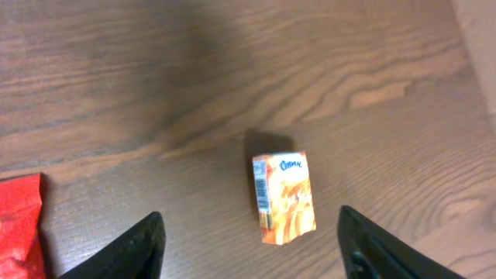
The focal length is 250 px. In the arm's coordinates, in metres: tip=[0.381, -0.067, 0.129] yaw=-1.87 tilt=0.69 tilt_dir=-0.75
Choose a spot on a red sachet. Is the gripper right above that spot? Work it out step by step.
Red sachet: pixel (21, 256)
Where the gripper would land: (192, 204)
Error right in the picture ≈ -0.111 m
Error up in the picture ≈ -0.028 m
Picture right, in the arm's axes = (cos(yaw), sin(yaw)) = (cos(-1.87), sin(-1.87)) = (-0.295, -0.956)
Picture up, in the arm's axes = (-sin(yaw), cos(yaw)) = (0.956, -0.295)
Move = error right × picture right + error up × picture up = -0.111 × (-0.295, -0.956) + (-0.028) × (0.956, -0.295) = (0.006, 0.114) m
Goal = tip + move = (0.381, -0.067) + (0.006, 0.114) = (0.387, 0.047) m
Length of the move = √(0.006² + 0.114²) = 0.114 m
Lined up (within 0.02 m)? 0.114 ≥ 0.02, so no
